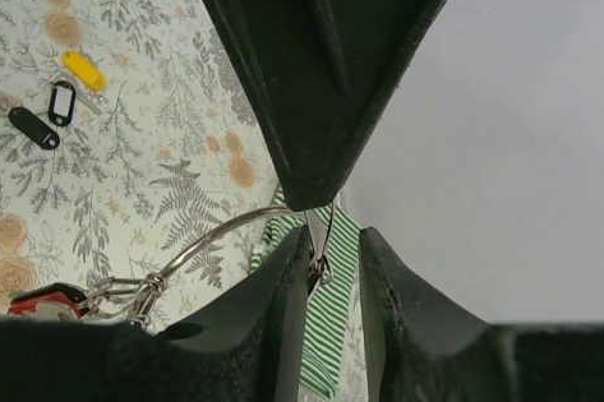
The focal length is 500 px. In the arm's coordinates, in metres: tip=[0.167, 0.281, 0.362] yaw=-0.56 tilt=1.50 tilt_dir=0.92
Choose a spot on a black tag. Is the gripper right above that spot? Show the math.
Black tag: at (24, 121)
Where the gripper would land: left of the picture
Offset right in the picture ≈ -0.004 m
Offset up in the picture ≈ 0.215 m
Picture right, in the arm's axes = (cos(yaw), sin(yaw)) = (cos(-0.56), sin(-0.56)) = (0.847, -0.531)
Picture up, in the arm's axes = (-sin(yaw), cos(yaw)) = (0.531, 0.847)
Move = offset right × picture right + offset up × picture up = -0.004 × (0.847, -0.531) + 0.215 × (0.531, 0.847) = (0.111, 0.184) m
New position = tip + move = (0.167, 0.281) + (0.111, 0.184) = (0.278, 0.465) m
Length of the move = √(0.111² + 0.184²) = 0.215 m
Lined up (within 0.02 m)? 0.215 ≥ 0.02, so no
